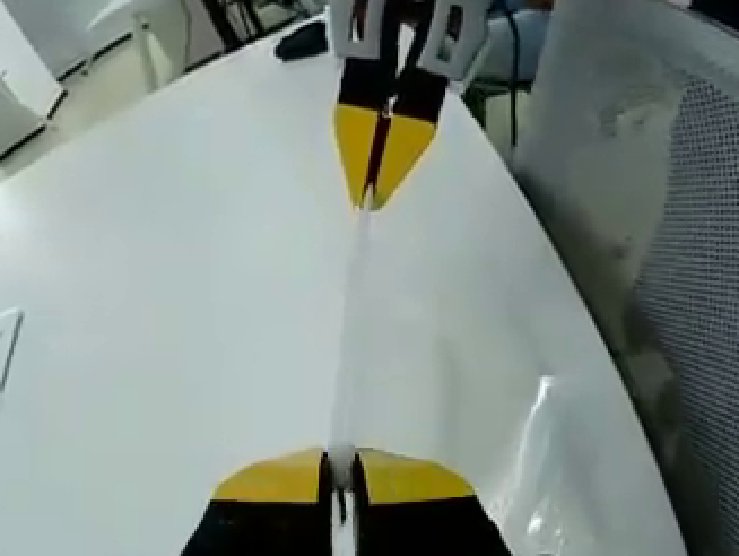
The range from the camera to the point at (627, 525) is 8.3 inches.
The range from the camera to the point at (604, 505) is 8.8 inches.
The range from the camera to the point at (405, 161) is 8.6 inches.
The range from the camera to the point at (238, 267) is 16.5 inches.
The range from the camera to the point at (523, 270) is 12.9 inches.
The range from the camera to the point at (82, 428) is 14.3 inches.
